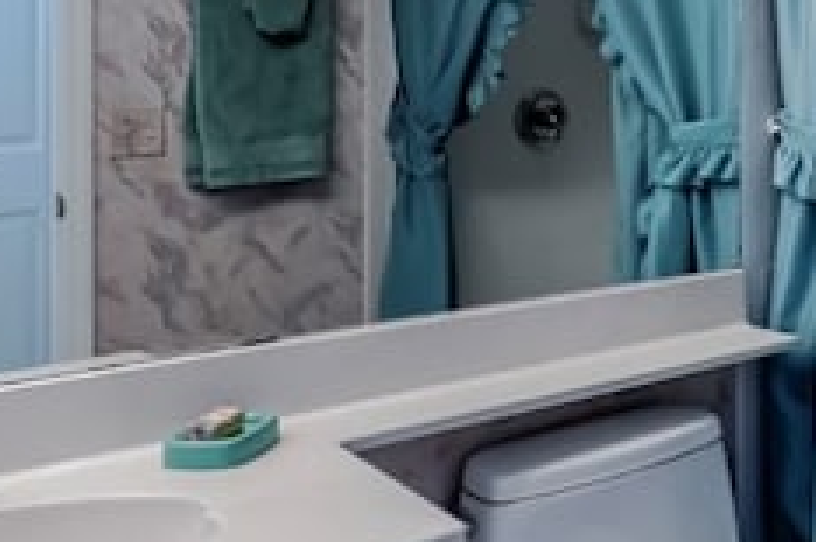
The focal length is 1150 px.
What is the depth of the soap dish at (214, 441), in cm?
137.8
